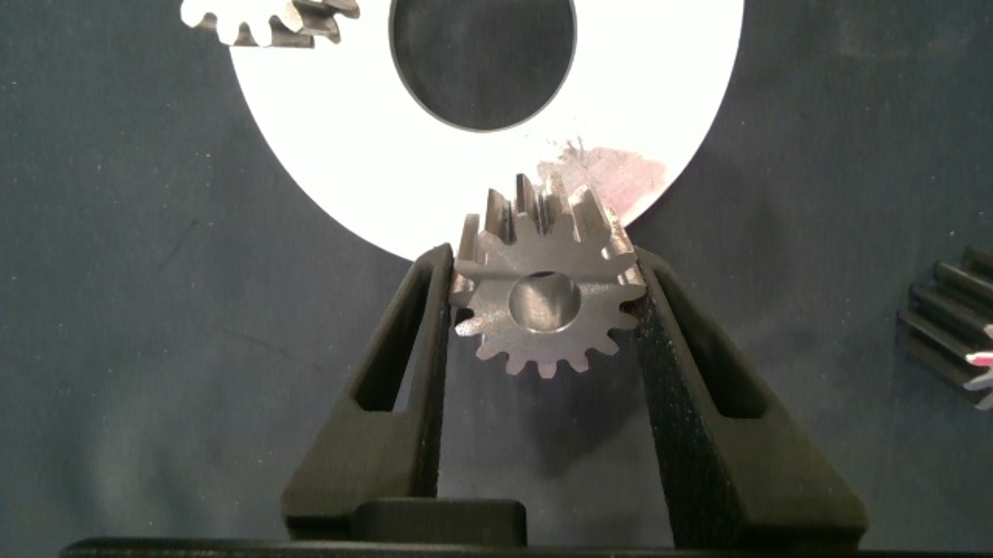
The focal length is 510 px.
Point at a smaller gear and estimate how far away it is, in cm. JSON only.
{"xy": [546, 298], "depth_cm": 11.4}
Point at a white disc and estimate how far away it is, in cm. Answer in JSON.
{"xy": [325, 140], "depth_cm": 14.9}
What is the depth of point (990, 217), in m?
0.17
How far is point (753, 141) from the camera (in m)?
0.16
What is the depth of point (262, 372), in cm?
18.9
